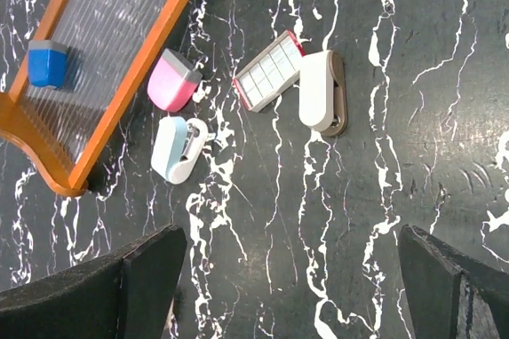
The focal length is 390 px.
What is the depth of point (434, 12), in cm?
28.6
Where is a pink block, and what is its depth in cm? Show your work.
Position in the image: (173, 81)
Opposite edges: (158, 106), (185, 60)
Span in the image = √((185 - 158)² + (106 - 60)²) = 53 px
Actual span ≈ 5.4 cm
Depth = focal length · actual span / span in the image = 390 · 5.4 / 53 = 39.7 cm
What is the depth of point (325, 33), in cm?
32.5
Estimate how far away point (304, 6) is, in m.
0.334
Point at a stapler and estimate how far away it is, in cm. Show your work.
Position in the image: (181, 135)
Opposite edges: (170, 182), (185, 121)
Span in the image = √((185 - 170)² + (182 - 121)²) = 63 px
Actual span ≈ 6.2 cm
Depth = focal length · actual span / span in the image = 390 · 6.2 / 63 = 38.4 cm
